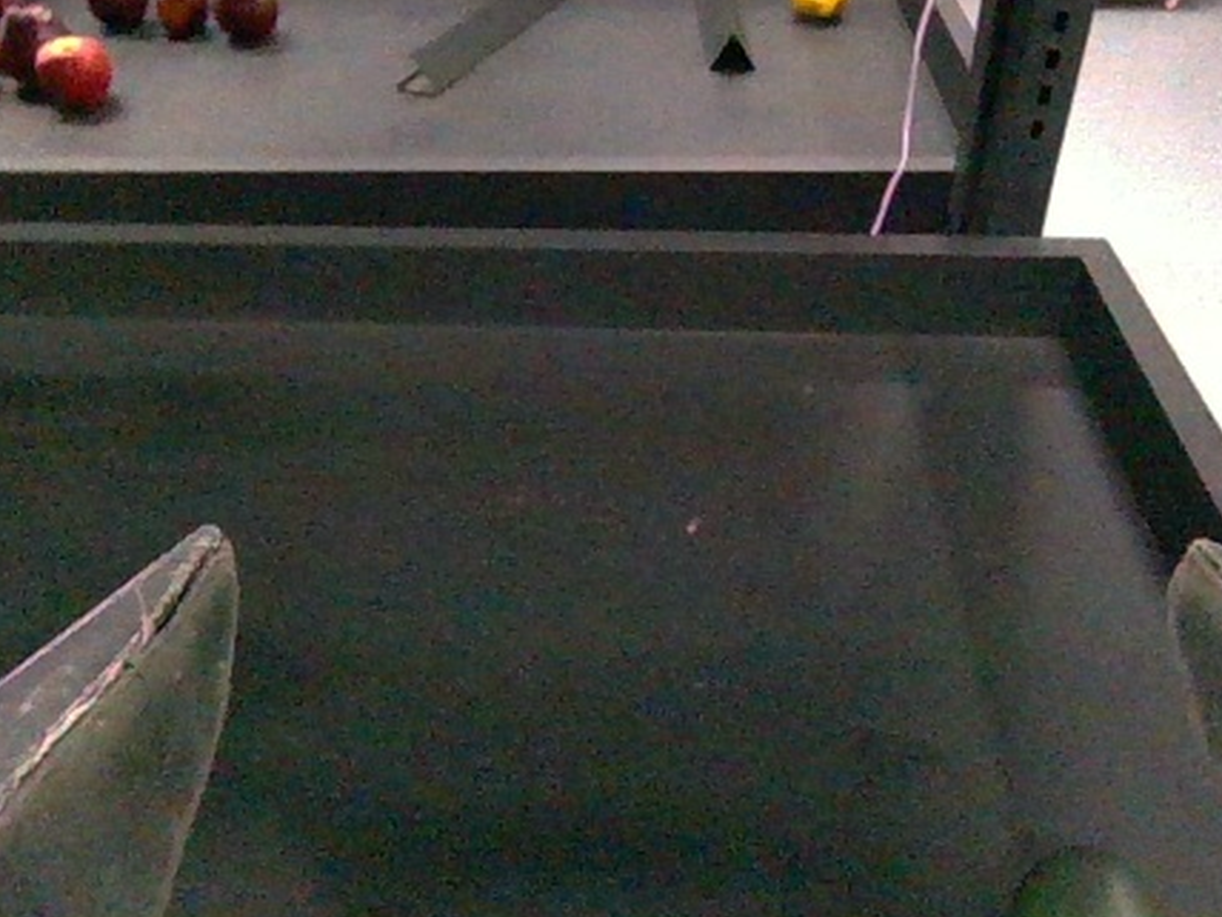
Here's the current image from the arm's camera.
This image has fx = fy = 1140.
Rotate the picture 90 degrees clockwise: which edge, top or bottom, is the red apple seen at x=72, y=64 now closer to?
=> Top.
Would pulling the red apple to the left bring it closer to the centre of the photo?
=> No.
